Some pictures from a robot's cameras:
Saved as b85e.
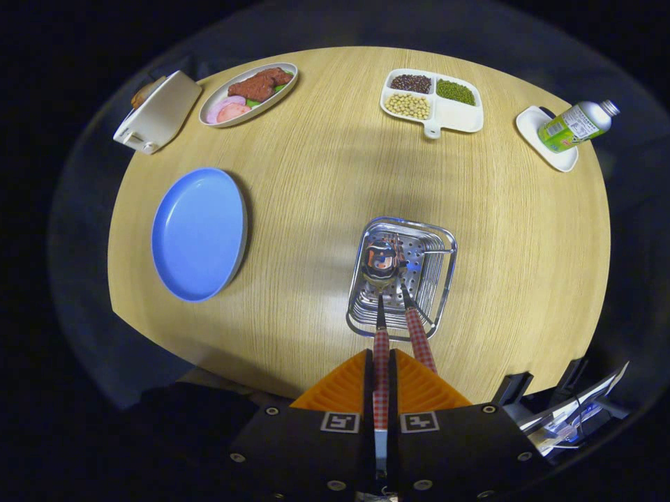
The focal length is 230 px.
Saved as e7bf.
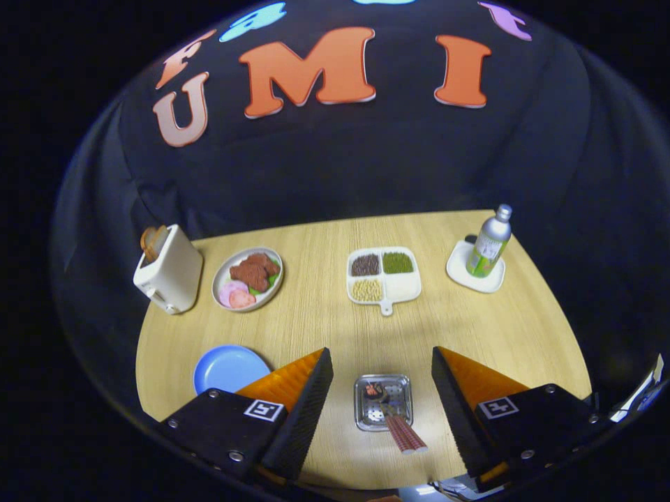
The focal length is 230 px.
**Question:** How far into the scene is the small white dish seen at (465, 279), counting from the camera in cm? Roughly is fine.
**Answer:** 42

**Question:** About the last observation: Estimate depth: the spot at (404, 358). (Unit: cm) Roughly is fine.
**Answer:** 34

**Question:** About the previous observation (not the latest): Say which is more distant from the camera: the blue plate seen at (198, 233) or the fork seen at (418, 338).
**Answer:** blue plate

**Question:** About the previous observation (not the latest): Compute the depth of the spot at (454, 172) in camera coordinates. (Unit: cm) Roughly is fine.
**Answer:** 24

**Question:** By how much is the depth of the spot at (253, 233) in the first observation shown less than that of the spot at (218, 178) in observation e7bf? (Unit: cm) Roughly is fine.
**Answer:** 37

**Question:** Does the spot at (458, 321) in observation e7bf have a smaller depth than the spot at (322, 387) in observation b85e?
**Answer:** No

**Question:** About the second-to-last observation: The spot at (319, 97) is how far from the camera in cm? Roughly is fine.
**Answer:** 29

